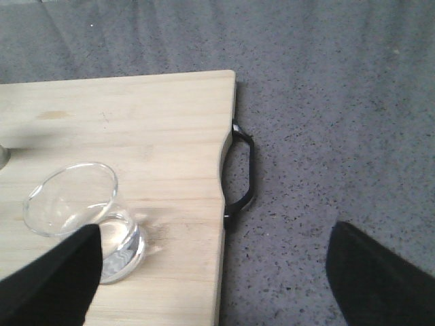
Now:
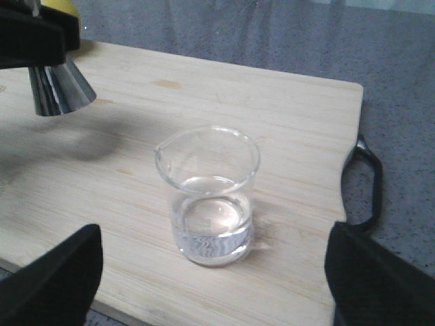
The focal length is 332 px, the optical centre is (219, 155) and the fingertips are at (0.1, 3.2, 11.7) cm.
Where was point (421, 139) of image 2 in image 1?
[289, 107]
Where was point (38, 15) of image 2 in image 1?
out of view
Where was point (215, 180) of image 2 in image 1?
[91, 209]
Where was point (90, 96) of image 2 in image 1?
out of view
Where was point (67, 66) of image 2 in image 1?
out of view
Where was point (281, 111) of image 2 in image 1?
[164, 115]
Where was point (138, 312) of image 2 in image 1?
out of view
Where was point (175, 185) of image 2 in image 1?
[51, 236]
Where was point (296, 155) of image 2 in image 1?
[181, 155]
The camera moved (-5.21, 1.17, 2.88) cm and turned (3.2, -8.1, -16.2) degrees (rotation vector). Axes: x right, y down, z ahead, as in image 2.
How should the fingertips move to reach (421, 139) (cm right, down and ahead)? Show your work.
Same point in image 1: (289, 107)
Lens distortion: small
Without the rotation = (289, 107) rotated by (-3.2, 8.1, 16.2) degrees = (347, 153)
Disparity in x = 347 − 421 = -74 px
Pixels from centre = 347 − 219 = 128 px
Depth = (focal length × move right − pixels from centre × move ahead) ÷ disparity = (332 × (-5.21) − 128 × 2.88) ÷ (-74) = (-1729.72 − 368.64) ÷ (-74) = -2098.36 ÷ (-74) = 28.4 cm
Right of the camera ≈ 17.1 cm
Down from the camera ≈ -1.4 cm
From the fingertips = (right, down, depth) − fingertips = (17.1, -1.4, 28.4) − (0.1, 3.2, 11.7) = (17.0, -4.6, 16.7) cm
Between the fingers? no
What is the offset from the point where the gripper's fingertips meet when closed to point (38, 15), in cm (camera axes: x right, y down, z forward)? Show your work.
Same point in image 1: out of view, so can't triangulate
Estimated depth ≈ 19.9 cm
Right of the camera = (x − centre x) × depth ÷ focal length = (38 − 219) × 19.9 ÷ 332 = -10.8 cm
Down from the camera = (y − centre y) × depth ÷ focal length = (15 − 155) × 19.9 ÷ 332 = -8.4 cm
From the fingertips = (right, down, depth) − fingertips = (-10.8, -8.4, 19.9) − (0.1, 3.2, 11.7) = (-10.9, -11.6, 8.2) cm
Between the fingers? no
